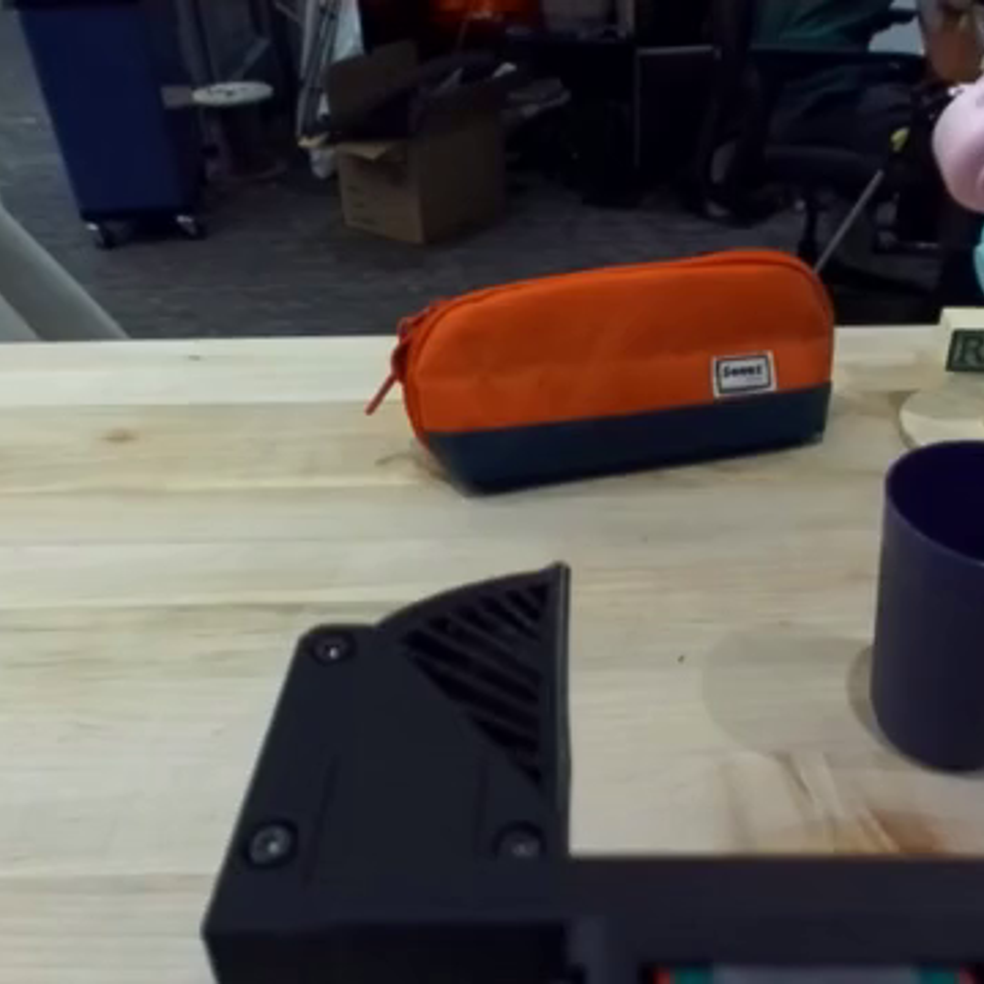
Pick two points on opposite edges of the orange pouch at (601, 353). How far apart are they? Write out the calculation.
True size ≈ 10.4 cm
Endpoints: (589, 271), (618, 471)
Size in the image = √((618 - 589)² + (471 - 271)²) = 202 px
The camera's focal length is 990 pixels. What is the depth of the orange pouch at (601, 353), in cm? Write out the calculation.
Depth = focal length × true size / size in the image = 990 × 10.4 / 202 = 51.0 cm
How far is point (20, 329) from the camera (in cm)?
101.7
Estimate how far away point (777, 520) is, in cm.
49.0
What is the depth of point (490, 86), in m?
3.645
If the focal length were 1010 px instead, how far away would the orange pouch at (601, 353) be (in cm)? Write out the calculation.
Depth = focal length × true size / size in the image = 1010 × 10.4 / 202 = 52.0 cm
